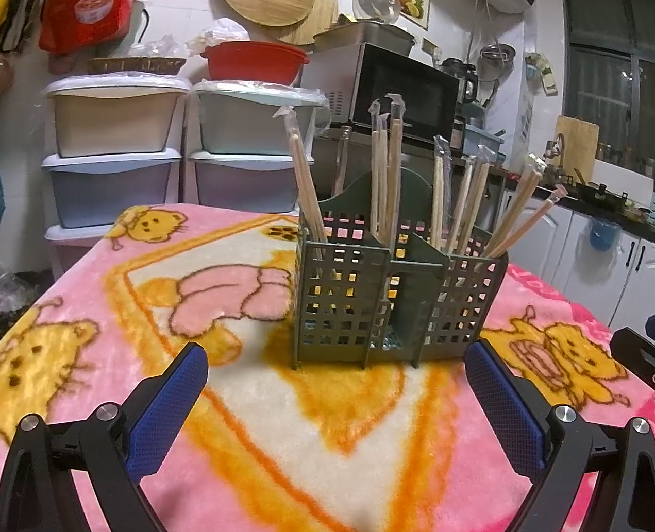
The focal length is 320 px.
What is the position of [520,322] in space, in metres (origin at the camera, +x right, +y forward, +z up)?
(0.259, 0.367, -0.077)

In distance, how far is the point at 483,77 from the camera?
1.642m

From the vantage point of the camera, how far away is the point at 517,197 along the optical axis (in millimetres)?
228

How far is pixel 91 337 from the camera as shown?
8.92 inches

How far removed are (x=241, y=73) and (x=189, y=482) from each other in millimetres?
830

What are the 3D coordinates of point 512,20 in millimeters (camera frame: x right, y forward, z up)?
(1259, 1398, 1672)

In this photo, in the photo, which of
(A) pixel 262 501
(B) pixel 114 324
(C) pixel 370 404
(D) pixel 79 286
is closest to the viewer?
(A) pixel 262 501

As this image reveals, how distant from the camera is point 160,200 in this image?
0.692 metres

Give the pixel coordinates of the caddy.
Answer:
[397, 294]

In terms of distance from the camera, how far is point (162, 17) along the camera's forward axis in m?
0.671

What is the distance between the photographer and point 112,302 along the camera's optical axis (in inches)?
11.15

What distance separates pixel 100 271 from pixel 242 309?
0.696 ft

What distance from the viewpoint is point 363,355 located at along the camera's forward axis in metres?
0.261

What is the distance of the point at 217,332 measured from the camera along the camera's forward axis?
277mm

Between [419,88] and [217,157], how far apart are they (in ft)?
2.179

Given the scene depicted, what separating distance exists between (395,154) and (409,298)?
125 millimetres

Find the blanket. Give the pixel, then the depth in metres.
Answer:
[281, 438], 0.183 metres

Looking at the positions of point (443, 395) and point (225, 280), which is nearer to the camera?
point (443, 395)

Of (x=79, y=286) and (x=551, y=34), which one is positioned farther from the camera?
(x=551, y=34)
